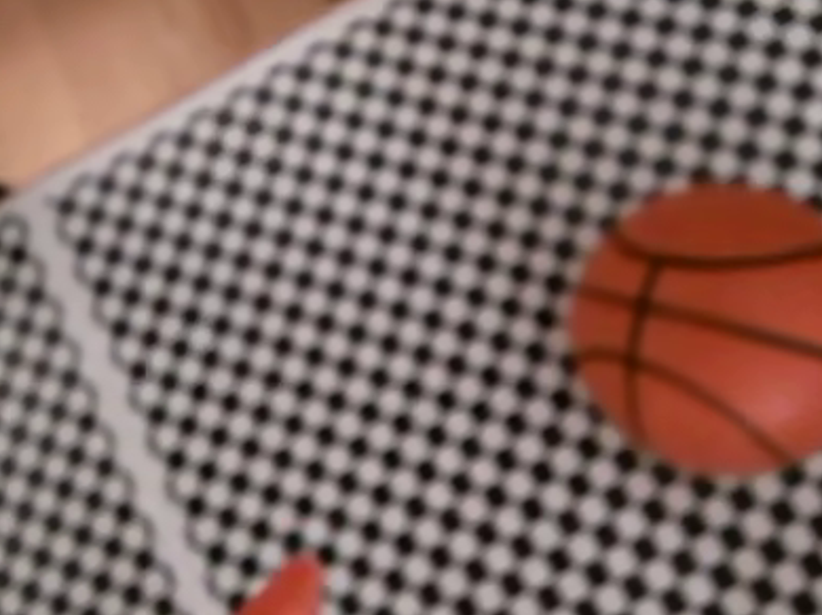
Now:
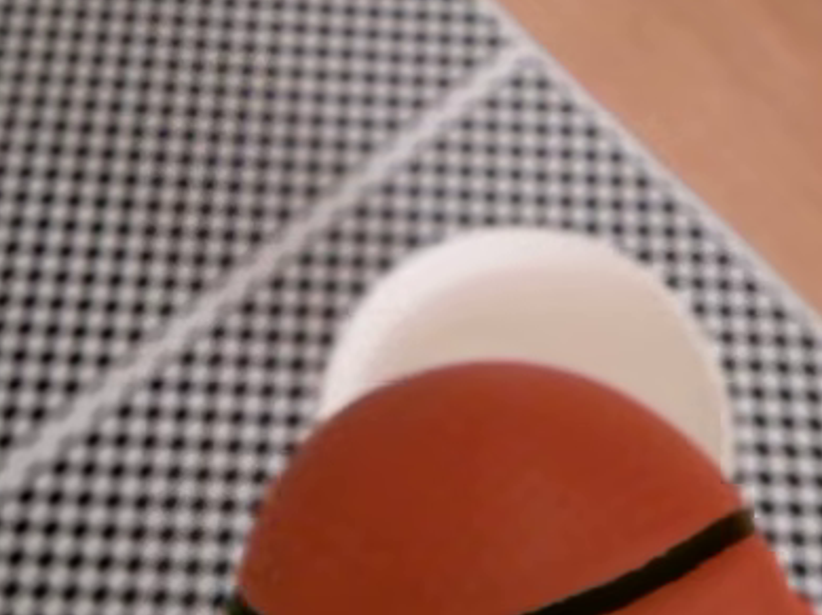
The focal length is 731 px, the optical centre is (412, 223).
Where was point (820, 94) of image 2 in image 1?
out of view
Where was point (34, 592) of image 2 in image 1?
out of view
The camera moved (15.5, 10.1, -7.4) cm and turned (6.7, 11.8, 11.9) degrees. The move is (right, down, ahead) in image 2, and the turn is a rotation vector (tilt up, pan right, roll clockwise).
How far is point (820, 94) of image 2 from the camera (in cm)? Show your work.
Same point in image 1: out of view, so can't triangulate
Depth by eye ≈ 28.5 cm
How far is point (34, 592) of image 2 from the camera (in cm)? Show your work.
Same point in image 1: out of view, so can't triangulate
Depth by eye ≈ 23.6 cm
